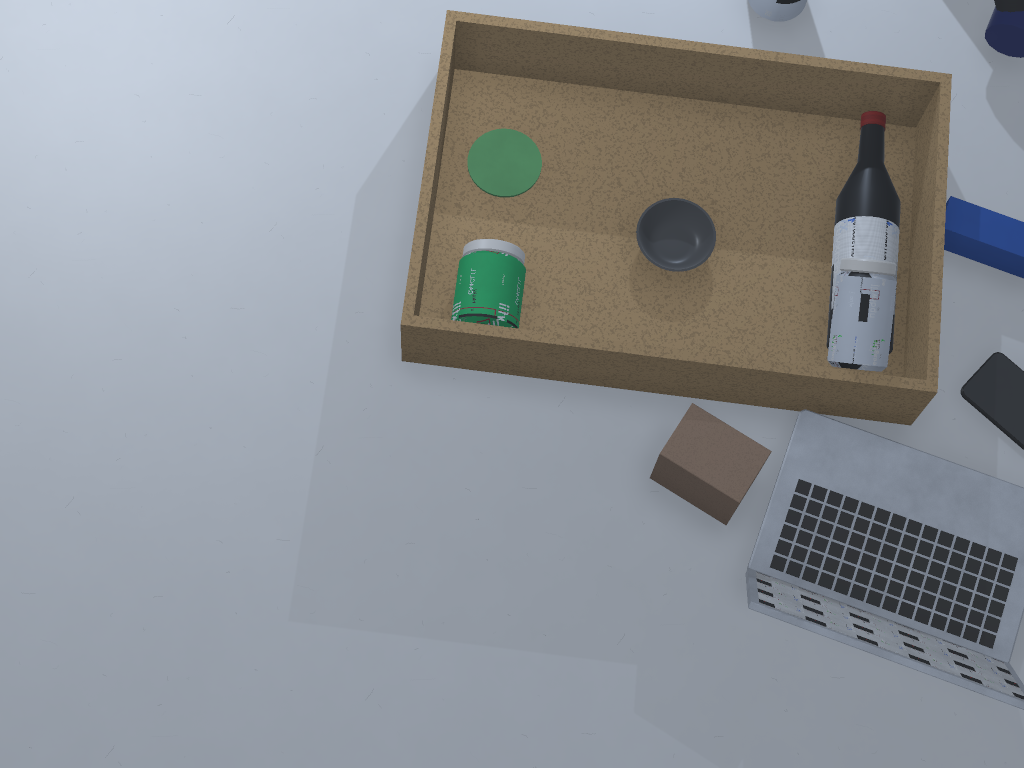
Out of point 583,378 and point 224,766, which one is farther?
point 583,378

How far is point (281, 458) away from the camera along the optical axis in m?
2.152

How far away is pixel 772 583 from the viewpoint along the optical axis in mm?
2075

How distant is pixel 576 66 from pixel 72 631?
0.890 m

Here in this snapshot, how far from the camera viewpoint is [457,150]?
2.286 meters

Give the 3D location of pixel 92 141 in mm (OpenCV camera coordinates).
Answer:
(-506, -293, 2271)

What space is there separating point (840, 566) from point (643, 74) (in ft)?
2.090

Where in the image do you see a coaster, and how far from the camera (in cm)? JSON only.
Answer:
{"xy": [504, 163], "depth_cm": 227.9}

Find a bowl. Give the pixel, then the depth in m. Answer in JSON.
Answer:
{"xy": [676, 234], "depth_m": 2.259}

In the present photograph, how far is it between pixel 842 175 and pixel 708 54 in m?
0.233

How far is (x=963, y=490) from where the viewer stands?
7.101ft

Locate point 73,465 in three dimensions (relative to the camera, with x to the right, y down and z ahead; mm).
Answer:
(-498, 93, 2138)

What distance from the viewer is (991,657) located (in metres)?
2.098

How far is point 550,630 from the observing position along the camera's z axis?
2101mm

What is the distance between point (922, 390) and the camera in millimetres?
2087

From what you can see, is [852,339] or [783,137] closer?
[852,339]

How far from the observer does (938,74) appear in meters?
2.218

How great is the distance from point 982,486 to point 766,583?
30.0 cm
